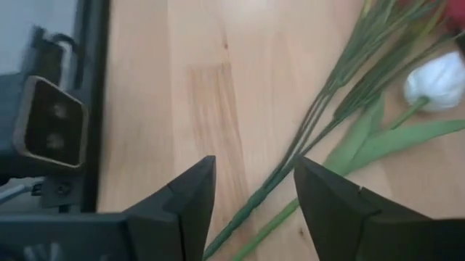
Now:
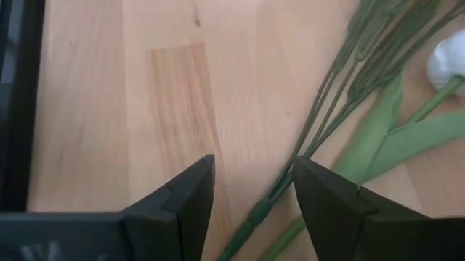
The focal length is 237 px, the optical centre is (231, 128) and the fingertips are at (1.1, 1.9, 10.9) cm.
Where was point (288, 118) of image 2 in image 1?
[293, 124]
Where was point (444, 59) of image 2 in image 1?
[414, 84]
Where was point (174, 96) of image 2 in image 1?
[207, 103]
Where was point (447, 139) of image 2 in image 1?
[413, 144]
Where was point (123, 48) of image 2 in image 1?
[169, 63]
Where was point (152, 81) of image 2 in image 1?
[191, 90]
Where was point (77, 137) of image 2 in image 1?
[137, 132]
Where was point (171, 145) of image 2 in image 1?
[205, 140]
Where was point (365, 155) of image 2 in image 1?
[348, 154]
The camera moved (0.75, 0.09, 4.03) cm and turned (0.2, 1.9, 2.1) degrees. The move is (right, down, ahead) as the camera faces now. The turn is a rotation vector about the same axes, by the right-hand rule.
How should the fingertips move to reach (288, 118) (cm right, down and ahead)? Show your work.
In image 1: (293, 124)
Lens distortion: small
Corrected for the turn = (293, 124) rotated by (-0.2, -1.9, -2.1) degrees = (284, 123)
Disparity in y = 123 − 118 = 5 px, too small to triangulate
Depth ≈ 12.5 cm
Right of the camera = (x − centre x) × depth ÷ focal length = (288 − 231) × 12.5 ÷ 237 = 3.0 cm
Down from the camera = (y − centre y) × depth ÷ focal length = (118 − 128) × 12.5 ÷ 237 = -0.5 cm
Offset = (right, down, depth) − fingertips = (3.0, -0.5, 12.5) − (1.1, 1.9, 10.9) = (1.9, -2.4, 1.6) cm
Between the fingers? no
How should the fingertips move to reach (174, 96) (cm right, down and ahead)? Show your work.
In image 1: (207, 103)
Lens distortion: small
Corrected for the turn = (207, 103) rotated by (-0.2, -1.9, -2.1) degrees = (198, 105)
Disparity in x = 198 − 174 = 24 px
Pixels from centre = 198 − 231 = -33 px
Depth = (focal length × move right − pixels from centre × move ahead) ÷ disparity = (237 × 0.75 − (-33) × 4.03) ÷ 24 = (177.75 − (-132.99)) ÷ 24 = 310.74 ÷ 24 = 12.9 cm
Right of the camera = (x − centre x) × depth ÷ focal length = (174 − 231) × 12.9 ÷ 237 = -3.1 cm
Down from the camera = (y − centre y) × depth ÷ focal length = (96 − 128) × 12.9 ÷ 237 = -1.7 cm
Offset = (right, down, depth) − fingertips = (-3.1, -1.7, 12.9) − (1.1, 1.9, 10.9) = (-4.2, -3.6, 2.0) cm
Between the fingers? no
